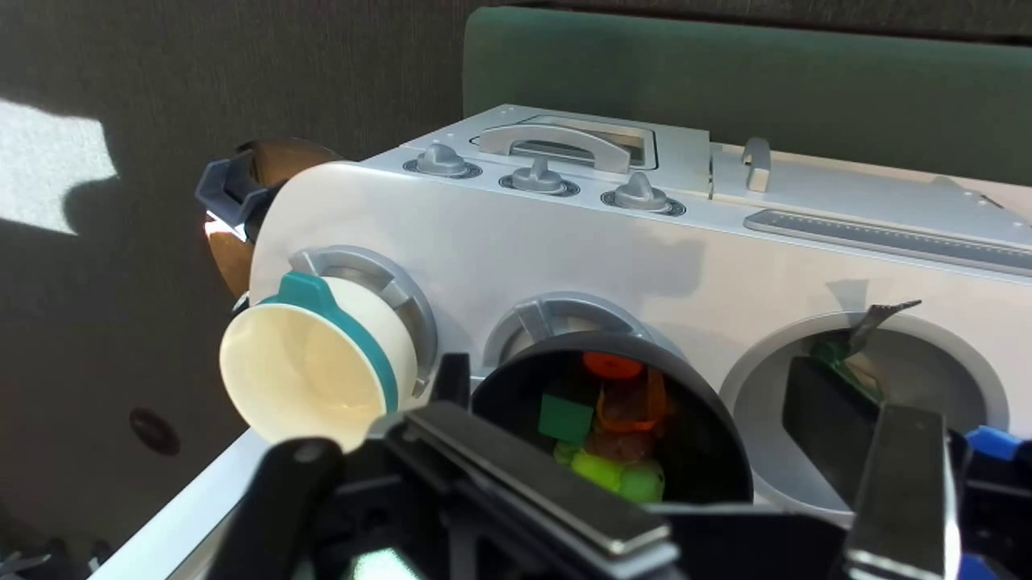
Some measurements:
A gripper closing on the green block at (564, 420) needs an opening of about 3 cm.
